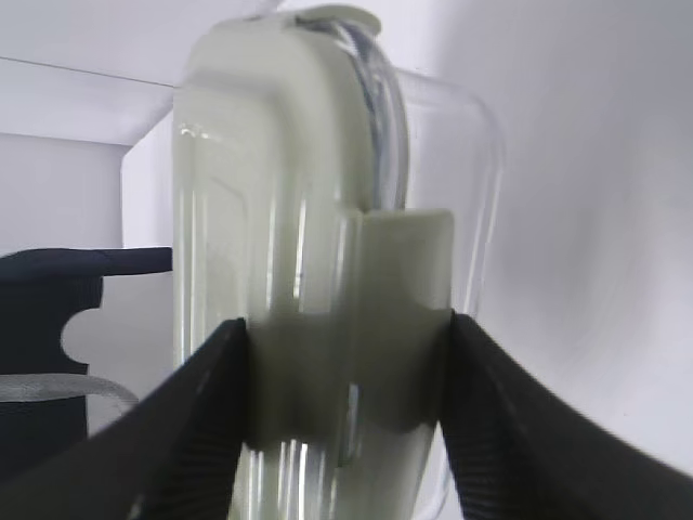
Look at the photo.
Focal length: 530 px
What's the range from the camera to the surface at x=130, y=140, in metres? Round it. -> 0.89
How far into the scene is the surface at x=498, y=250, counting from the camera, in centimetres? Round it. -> 22
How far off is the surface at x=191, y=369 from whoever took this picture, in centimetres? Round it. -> 9
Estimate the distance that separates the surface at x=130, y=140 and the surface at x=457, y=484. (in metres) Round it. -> 0.90
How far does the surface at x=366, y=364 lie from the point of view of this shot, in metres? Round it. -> 0.10
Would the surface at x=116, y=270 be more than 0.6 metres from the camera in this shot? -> no
